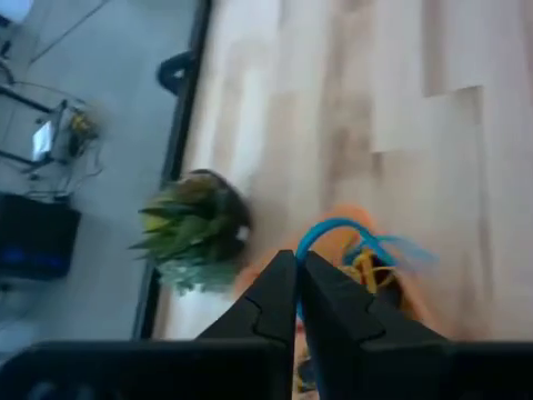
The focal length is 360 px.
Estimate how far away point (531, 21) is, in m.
0.271
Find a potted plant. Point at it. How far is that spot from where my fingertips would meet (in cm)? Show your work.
Where the fingertips would meet: at (298, 266), depth ≈ 11.0 cm
Potted plant: at (197, 222), depth ≈ 30.9 cm
Ahead = object depth − fingertip depth = 30.9 − 11.0 = 19.9 cm
Right of the fingertips ≈ -6.9 cm
Down from the fingertips ≈ -0.2 cm
Straight-line distance = √(ahead² + right² + down²) = √(19.9² + (-6.9)² + (-0.2)²) = 21.1 cm
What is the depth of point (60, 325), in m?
2.259
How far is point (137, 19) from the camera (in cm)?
285.7
